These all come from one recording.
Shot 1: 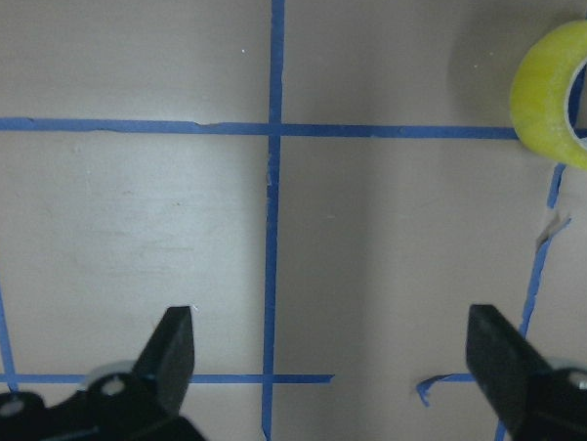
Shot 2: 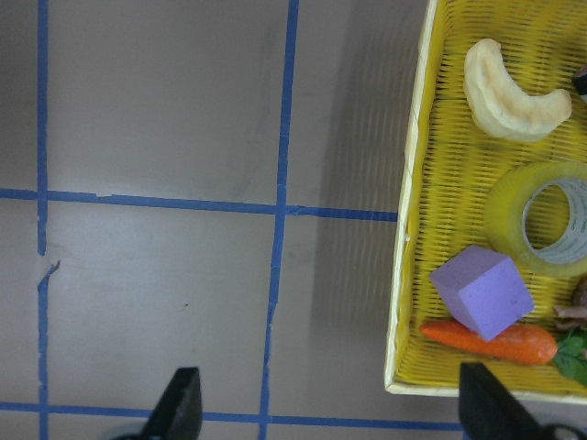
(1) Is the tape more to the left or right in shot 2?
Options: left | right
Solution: right
